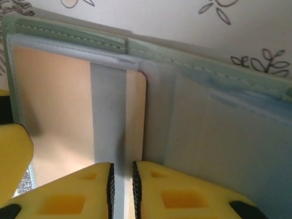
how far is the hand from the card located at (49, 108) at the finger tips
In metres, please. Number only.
0.037
